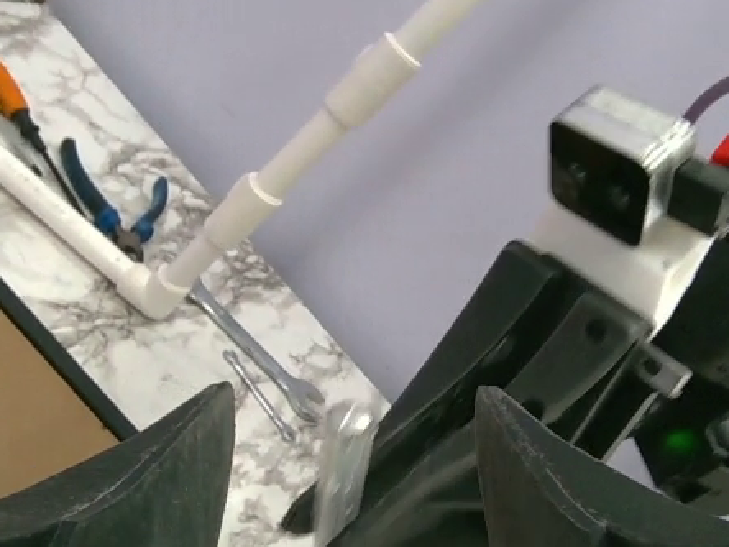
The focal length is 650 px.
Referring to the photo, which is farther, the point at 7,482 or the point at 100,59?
the point at 100,59

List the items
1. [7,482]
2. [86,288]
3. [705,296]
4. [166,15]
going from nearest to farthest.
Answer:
[705,296] → [7,482] → [86,288] → [166,15]

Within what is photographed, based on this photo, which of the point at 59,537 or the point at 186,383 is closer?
the point at 59,537

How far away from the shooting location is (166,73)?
79.6cm

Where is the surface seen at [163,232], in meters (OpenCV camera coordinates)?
(-0.204, -0.041, 0.663)

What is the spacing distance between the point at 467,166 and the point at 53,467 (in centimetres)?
49.0

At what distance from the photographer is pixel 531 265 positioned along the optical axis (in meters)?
0.219

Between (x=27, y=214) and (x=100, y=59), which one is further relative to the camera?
(x=100, y=59)

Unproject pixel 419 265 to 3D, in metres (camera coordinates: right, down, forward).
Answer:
(0.065, -0.009, 0.755)

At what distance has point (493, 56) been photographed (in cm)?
66.3

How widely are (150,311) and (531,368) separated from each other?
0.439m

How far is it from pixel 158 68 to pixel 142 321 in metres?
0.371

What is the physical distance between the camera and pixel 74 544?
7.0 cm

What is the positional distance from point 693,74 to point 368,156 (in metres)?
0.337

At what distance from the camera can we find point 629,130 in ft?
0.642

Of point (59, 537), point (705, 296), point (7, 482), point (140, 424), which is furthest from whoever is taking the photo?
point (140, 424)

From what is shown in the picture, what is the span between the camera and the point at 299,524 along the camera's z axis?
0.622 feet

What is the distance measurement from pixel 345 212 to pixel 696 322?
0.538 metres

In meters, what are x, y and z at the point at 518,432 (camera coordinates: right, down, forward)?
(0.026, 0.027, 0.108)

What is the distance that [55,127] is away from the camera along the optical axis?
2.131 ft

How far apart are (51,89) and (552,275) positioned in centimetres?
63.4

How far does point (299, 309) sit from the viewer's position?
0.753 meters

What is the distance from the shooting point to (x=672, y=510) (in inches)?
2.95
